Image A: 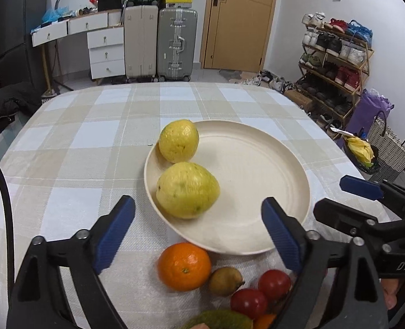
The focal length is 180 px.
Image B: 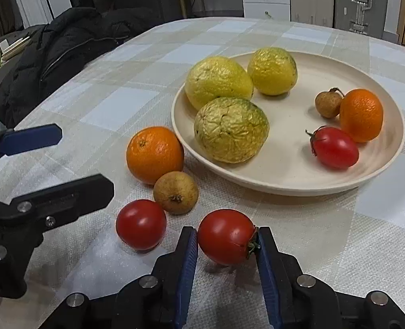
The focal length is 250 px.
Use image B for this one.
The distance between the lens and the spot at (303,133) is 8 in.
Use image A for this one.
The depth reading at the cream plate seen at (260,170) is 10 in.
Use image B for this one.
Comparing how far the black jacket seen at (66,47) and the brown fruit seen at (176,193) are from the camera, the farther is the black jacket.
